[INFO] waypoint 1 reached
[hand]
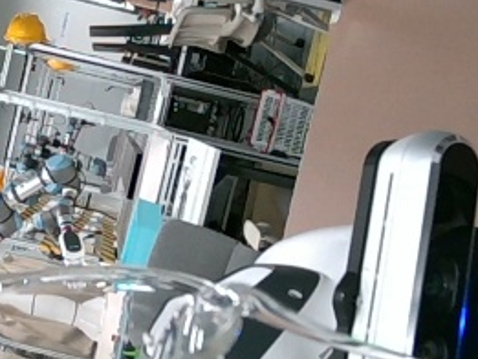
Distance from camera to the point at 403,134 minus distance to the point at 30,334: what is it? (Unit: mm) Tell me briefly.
Estimated 808 mm.
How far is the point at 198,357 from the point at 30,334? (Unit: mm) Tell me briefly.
About 46 mm.
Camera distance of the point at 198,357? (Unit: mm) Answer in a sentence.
It's roughly 110 mm from the lens.
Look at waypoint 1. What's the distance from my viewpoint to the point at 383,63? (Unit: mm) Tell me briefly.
Maybe 1061 mm.
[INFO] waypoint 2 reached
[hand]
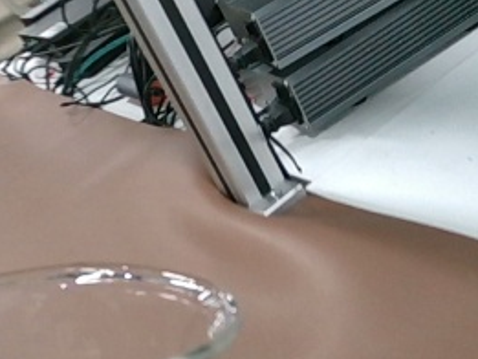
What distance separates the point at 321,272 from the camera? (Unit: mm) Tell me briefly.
461 mm.
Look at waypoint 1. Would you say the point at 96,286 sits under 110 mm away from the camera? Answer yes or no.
no
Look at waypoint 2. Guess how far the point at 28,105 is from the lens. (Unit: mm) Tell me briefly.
1116 mm from the camera.
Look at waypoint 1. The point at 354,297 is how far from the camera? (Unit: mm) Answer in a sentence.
The depth is 214 mm.
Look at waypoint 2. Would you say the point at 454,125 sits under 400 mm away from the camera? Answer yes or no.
no
